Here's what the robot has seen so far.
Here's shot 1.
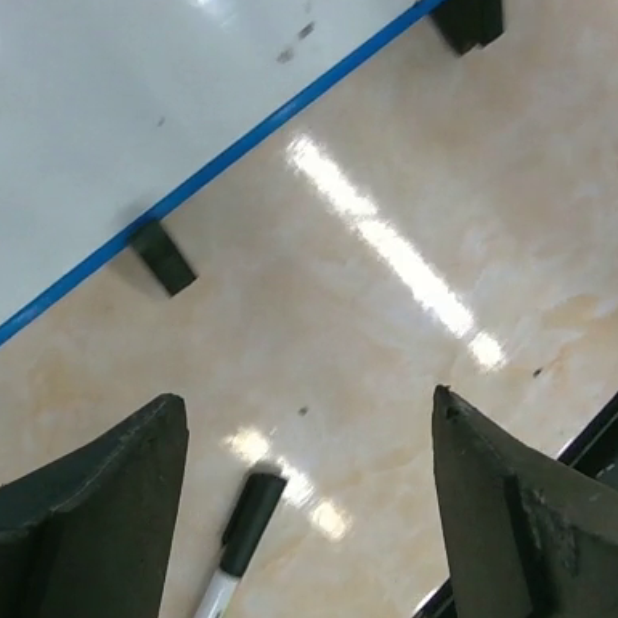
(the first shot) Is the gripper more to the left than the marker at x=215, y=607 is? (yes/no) no
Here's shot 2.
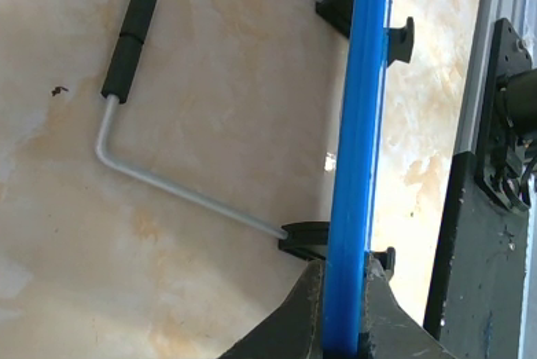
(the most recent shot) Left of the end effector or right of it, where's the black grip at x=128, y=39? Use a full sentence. Aligning the TCP with the black grip at x=128, y=39 requires a shift to the left.
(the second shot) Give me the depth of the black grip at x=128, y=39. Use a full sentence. The z-distance from the camera to the black grip at x=128, y=39 is 8.4 inches.
